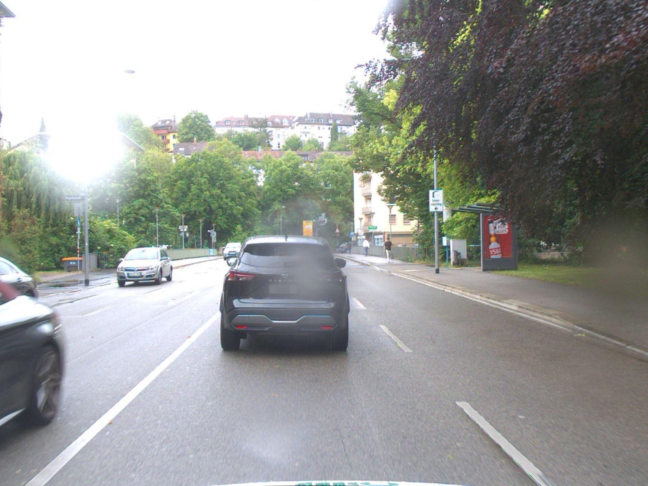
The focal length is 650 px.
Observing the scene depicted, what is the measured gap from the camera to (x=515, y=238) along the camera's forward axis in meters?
34.3

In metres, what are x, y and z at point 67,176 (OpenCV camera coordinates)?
(-15.89, -3.92, 40.22)

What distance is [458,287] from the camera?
66.3 ft

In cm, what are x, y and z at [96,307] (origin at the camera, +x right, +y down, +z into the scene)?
(-591, 159, 1693)

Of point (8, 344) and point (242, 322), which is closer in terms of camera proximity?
point (8, 344)

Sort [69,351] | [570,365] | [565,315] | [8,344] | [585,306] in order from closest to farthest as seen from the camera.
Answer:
1. [8,344]
2. [69,351]
3. [570,365]
4. [565,315]
5. [585,306]

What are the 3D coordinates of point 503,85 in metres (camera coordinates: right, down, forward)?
(4.66, -3.90, 17.06)

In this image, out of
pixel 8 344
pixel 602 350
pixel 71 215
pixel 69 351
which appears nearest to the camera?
pixel 8 344

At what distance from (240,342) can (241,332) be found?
1.32 ft

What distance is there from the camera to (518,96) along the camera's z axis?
14.9m

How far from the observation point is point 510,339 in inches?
410

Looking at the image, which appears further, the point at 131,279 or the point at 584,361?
the point at 131,279

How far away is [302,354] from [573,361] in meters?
3.55

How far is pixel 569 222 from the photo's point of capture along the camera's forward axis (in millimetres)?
29575

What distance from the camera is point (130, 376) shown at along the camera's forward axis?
7.54 metres

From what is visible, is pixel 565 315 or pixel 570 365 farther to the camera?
pixel 565 315

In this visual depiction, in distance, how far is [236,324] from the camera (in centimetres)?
837

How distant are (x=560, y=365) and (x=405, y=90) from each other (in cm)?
1020

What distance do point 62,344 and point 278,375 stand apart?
9.45ft

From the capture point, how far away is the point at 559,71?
10609 mm

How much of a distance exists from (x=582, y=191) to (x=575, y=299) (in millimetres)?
9075

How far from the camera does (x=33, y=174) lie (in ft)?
128

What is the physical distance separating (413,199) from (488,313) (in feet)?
97.8
